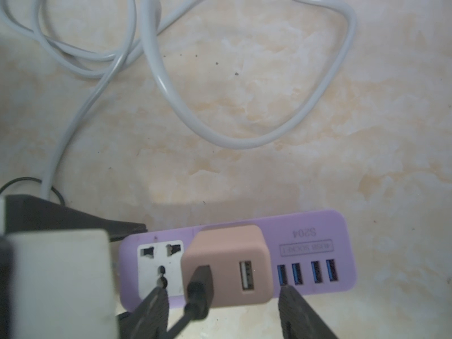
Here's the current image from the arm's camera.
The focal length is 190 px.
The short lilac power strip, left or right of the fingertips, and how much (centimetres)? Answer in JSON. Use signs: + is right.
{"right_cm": 5}
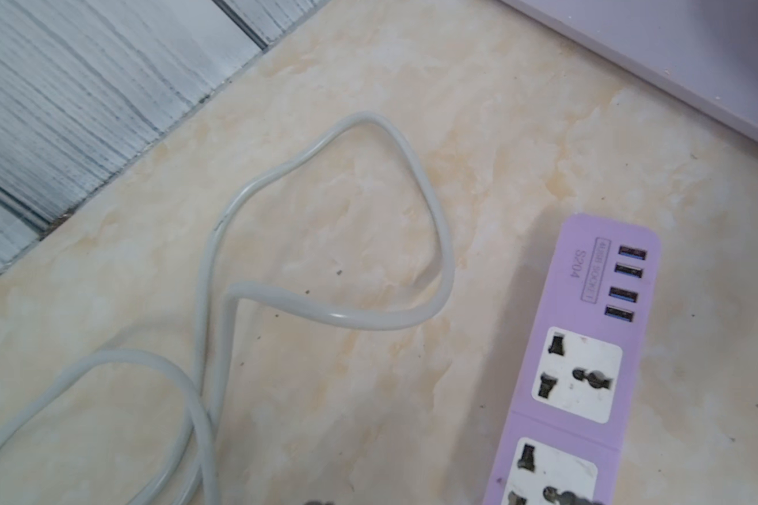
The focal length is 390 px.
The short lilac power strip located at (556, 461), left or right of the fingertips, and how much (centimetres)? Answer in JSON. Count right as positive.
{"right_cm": 5}
